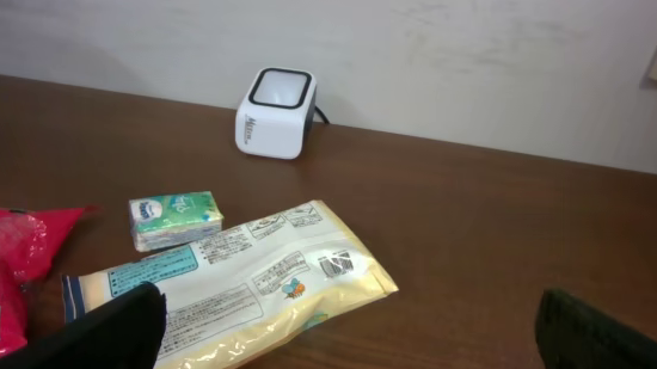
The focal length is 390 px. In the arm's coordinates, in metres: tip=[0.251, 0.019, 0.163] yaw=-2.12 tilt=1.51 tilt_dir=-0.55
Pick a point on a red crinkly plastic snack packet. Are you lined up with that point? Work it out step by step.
Red crinkly plastic snack packet: pixel (16, 238)
Going straight down, the gripper lands: below the image
Offset right in the image ≈ -0.228 m
Offset up in the image ≈ 0.149 m
Image right, in the arm's axes = (cos(yaw), sin(yaw)) = (cos(-2.12), sin(-2.12)) = (-0.522, -0.853)
Image up, in the arm's axes = (-sin(yaw), cos(yaw)) = (0.853, -0.522)
Move = offset right × image right + offset up × image up = -0.228 × (-0.522, -0.853) + 0.149 × (0.853, -0.522) = (0.246, 0.117) m
Target = tip + move = (0.251, 0.019) + (0.246, 0.117) = (0.497, 0.136) m
Length of the move = √(0.246² + 0.117²) = 0.272 m
Lined up (within 0.02 m)? 0.272 ≥ 0.02, so no
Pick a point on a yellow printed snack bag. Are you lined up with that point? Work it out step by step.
Yellow printed snack bag: pixel (284, 271)
Going straight down, the gripper lands: below the image
Offset right in the image ≈ -0.036 m
Offset up in the image ≈ 0.151 m
Image right, in the arm's axes = (cos(yaw), sin(yaw)) = (cos(-2.12), sin(-2.12)) = (-0.522, -0.853)
Image up, in the arm's axes = (-sin(yaw), cos(yaw)) = (0.853, -0.522)
Move = offset right × image right + offset up × image up = -0.036 × (-0.522, -0.853) + 0.151 × (0.853, -0.522) = (0.148, -0.048) m
Target = tip + move = (0.251, 0.019) + (0.148, -0.048) = (0.399, -0.029) m
Length of the move = √(0.148² + (-0.048)²) = 0.156 m
Lined up (within 0.02 m)? 0.156 ≥ 0.02, so no
